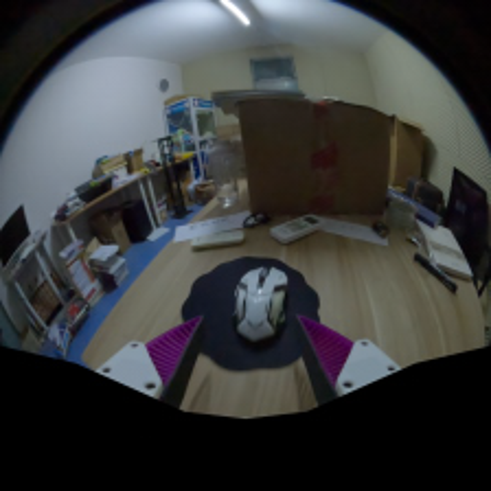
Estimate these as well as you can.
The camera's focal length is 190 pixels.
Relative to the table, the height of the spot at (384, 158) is 17.4 centimeters.
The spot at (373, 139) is 22.3 centimeters above the table.
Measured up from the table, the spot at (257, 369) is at 0.0 centimeters.
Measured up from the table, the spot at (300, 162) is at 14.6 centimeters.
